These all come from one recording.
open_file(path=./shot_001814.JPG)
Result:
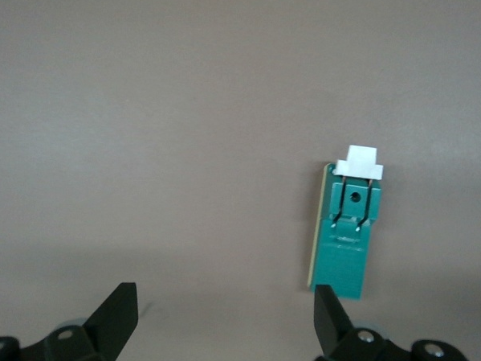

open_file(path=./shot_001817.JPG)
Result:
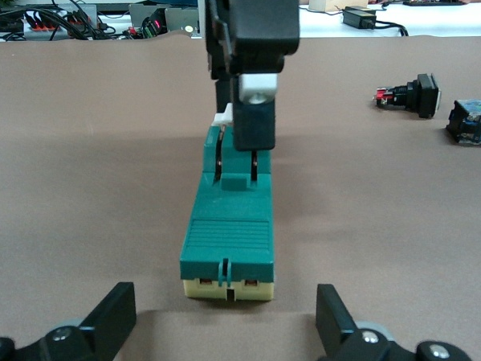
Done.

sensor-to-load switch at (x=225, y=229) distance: 0.154 m.
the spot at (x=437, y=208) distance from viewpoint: 0.210 m.
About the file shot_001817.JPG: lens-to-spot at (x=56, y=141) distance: 0.297 m.
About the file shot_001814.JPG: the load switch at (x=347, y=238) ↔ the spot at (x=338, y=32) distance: 0.211 m.
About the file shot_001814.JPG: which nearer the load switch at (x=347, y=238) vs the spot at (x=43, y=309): The load switch at (x=347, y=238).
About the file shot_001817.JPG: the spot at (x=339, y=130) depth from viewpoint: 0.309 m.
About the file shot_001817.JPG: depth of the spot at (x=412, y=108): 0.344 m.
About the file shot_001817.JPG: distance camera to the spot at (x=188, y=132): 0.309 m.
